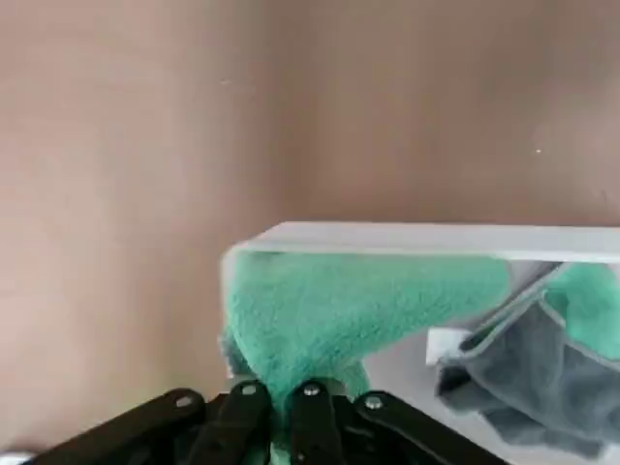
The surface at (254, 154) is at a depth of 30 centimetres.
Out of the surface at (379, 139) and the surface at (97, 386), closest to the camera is the surface at (379, 139).
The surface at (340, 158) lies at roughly 30 centimetres from the camera.
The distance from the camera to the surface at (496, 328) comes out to 30 centimetres.
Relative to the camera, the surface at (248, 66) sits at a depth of 28 centimetres.
